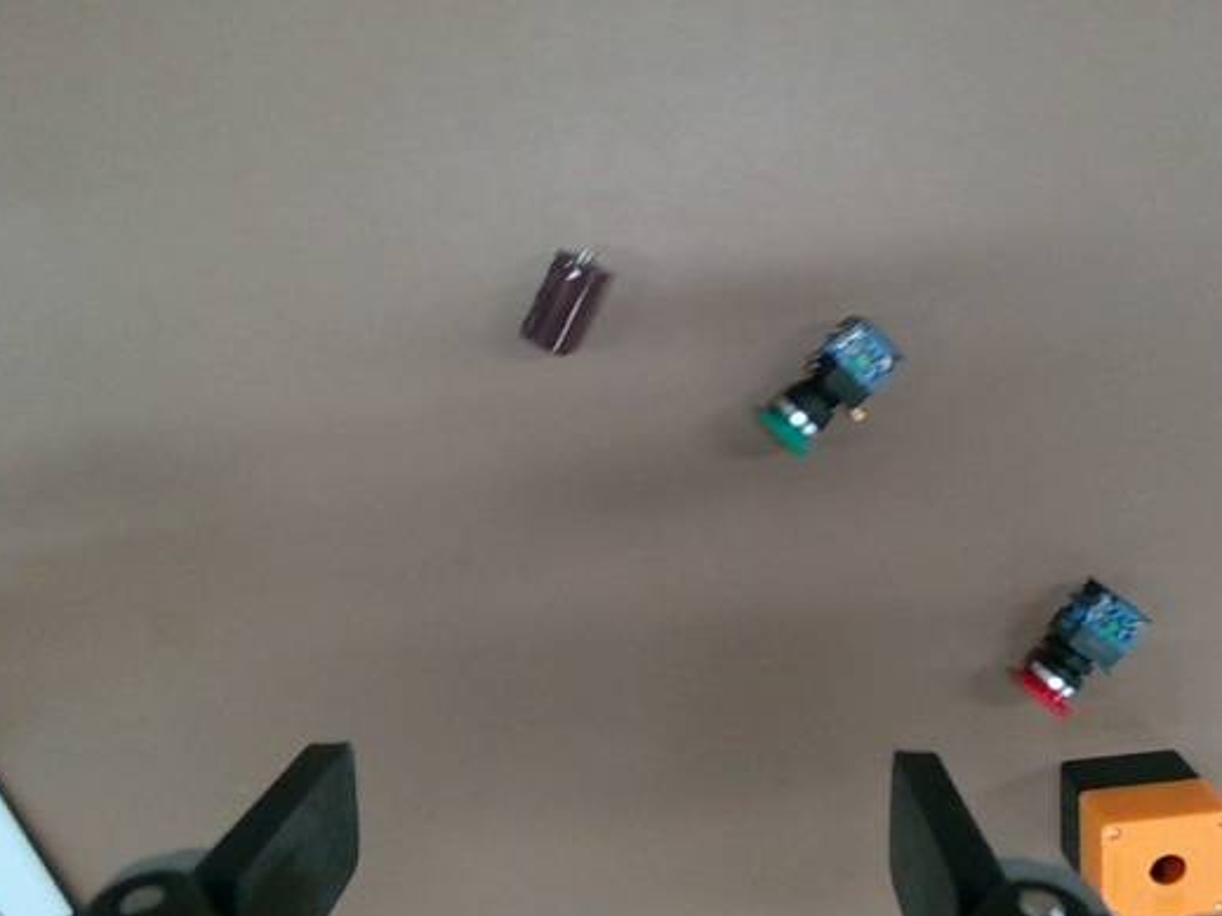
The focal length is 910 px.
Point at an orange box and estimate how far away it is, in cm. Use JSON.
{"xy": [1154, 853], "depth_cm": 52.1}
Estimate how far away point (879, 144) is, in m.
0.489
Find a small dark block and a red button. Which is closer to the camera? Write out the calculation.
Small dark block: at (561, 300), depth ≈ 48.5 cm
Red button: at (1077, 651), depth ≈ 53.5 cm
Comparison: 48.5 < 53.5
Closer to the camera: small dark block
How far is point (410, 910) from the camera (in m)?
0.606
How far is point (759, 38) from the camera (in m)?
0.477
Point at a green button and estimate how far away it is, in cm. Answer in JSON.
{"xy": [827, 385], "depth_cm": 49.6}
